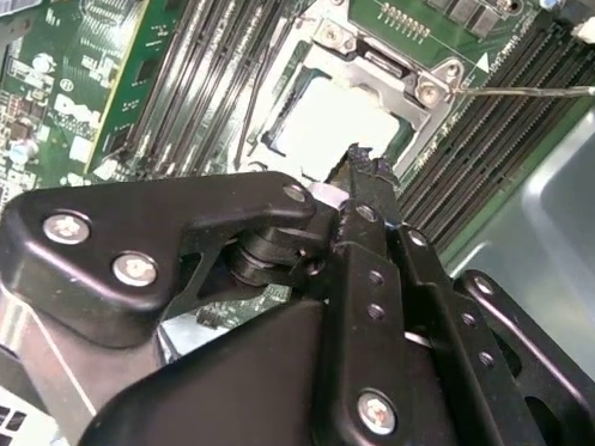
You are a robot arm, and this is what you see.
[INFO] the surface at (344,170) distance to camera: 6.2in
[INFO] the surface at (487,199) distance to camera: 8.8in
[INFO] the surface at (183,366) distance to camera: 2.6in
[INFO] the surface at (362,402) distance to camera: 2.5in
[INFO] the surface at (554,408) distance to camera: 3.7in
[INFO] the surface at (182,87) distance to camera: 7.9in
